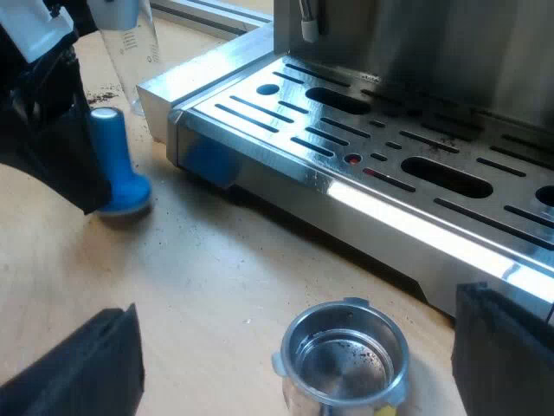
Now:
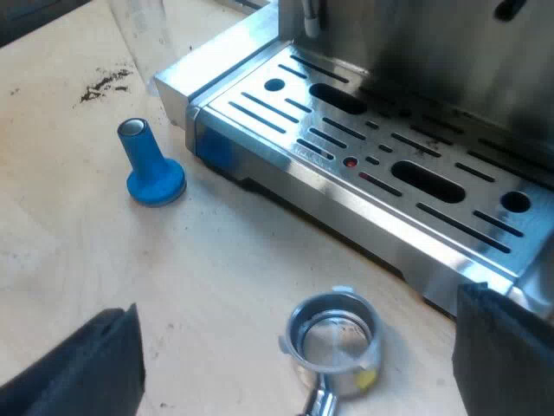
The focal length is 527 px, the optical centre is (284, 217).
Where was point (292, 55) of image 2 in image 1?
[287, 64]
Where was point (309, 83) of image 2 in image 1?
[306, 87]
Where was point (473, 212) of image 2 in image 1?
[503, 207]
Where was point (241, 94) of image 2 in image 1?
[230, 97]
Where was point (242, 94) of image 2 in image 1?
[231, 97]
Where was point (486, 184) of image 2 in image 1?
[516, 178]
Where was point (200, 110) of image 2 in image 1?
[183, 113]
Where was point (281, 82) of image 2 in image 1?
[275, 87]
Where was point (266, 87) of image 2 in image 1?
[258, 91]
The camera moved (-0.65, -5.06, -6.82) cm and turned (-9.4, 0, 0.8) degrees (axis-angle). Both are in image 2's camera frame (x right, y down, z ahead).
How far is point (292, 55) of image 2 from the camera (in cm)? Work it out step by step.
Same point in image 1: (287, 64)
Lens distortion: small
Corrected for the turn = (287, 64) rotated by (9.4, 0, -0.8) degrees = (284, -35)
Shift in y = -35 - 55 = -90 px
Pixels from centre = -35 - 217 = -252 px
Depth = (focal length * move down - pixels from centre * move ahead) / shift = (527 * (-5.06) - (-252) * (-6.82)) / (-90) = (-2666.62 - 1718.64) / (-90) = -4385.26 / (-90) = 48.7 cm
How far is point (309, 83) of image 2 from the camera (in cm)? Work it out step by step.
Same point in image 1: (306, 87)
Lens distortion: small
Corrected for the turn = (306, 87) rotated by (9.4, 0, -0.8) degrees = (305, -10)
Shift in y = -10 - 83 = -93 px
Pixels from centre = -10 - 217 = -227 px
Depth = (focal length * move down - pixels from centre * move ahead) / shift = (527 * (-5.06) - (-227) * (-6.82)) / (-93) = (-2666.62 - 1548.14) / (-93) = -4214.76 / (-93) = 45.3 cm
